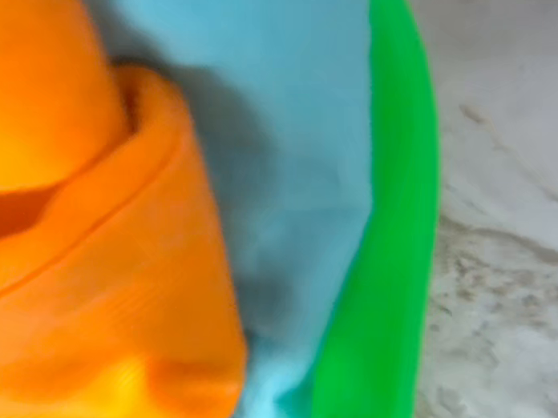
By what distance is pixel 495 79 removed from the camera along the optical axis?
189 millimetres

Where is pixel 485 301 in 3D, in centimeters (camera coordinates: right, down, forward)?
(6.1, 2.8, 19.3)

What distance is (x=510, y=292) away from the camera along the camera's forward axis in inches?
7.54

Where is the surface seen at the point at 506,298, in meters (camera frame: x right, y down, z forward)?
(0.066, 0.027, 0.192)

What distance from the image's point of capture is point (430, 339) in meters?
0.198

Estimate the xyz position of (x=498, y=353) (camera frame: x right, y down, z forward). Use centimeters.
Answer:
(6.6, 4.4, 19.3)

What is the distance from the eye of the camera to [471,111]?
191mm

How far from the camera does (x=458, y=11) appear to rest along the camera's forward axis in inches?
7.48

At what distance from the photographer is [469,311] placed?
0.638 ft

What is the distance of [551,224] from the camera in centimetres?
18.8

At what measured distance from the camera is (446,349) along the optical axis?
0.645 feet

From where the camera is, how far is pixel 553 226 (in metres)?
0.188
